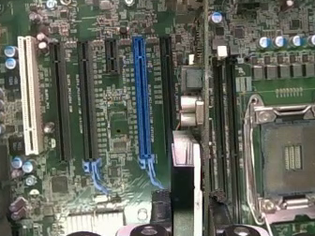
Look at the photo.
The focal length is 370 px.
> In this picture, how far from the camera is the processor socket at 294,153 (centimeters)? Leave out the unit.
29.2
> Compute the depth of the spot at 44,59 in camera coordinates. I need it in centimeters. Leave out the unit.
27.8
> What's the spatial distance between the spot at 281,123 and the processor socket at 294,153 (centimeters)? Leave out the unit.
2.6
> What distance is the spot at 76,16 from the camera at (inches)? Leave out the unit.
10.9
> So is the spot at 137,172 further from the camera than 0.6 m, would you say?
No.
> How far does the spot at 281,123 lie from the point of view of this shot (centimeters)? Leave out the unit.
28.9
